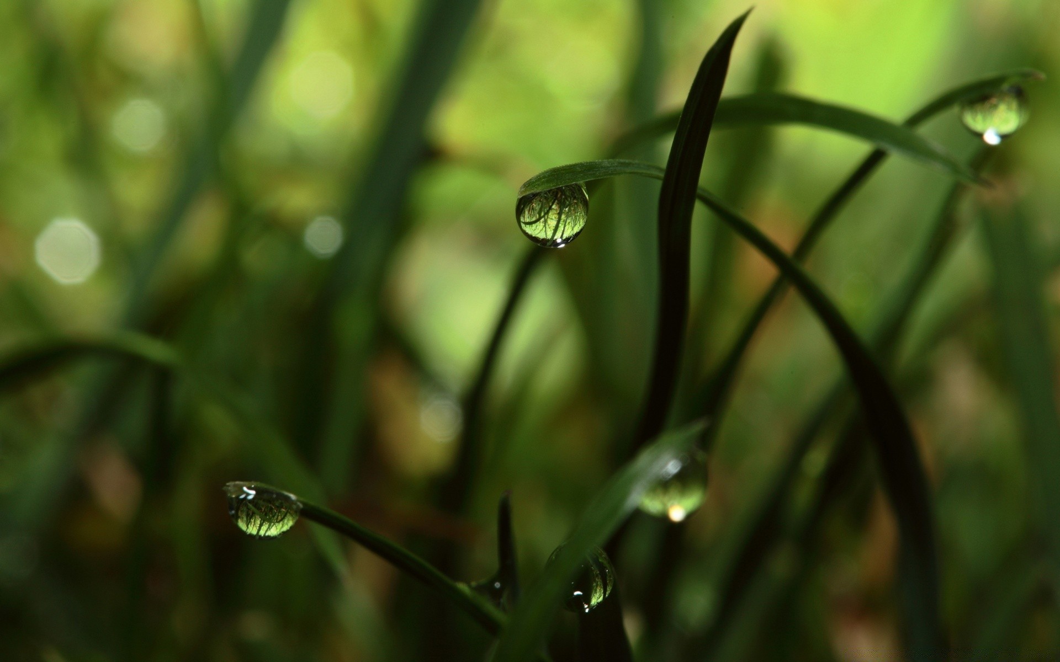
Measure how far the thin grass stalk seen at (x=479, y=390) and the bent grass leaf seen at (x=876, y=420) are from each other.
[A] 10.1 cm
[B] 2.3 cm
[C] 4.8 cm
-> [B] 2.3 cm
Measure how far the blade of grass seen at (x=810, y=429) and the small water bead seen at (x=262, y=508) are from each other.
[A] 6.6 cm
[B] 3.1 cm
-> [B] 3.1 cm
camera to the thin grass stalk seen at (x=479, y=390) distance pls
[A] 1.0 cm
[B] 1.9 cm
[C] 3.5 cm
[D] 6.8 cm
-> [D] 6.8 cm
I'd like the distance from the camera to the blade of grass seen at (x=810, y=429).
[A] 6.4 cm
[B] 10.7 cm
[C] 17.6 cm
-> [A] 6.4 cm
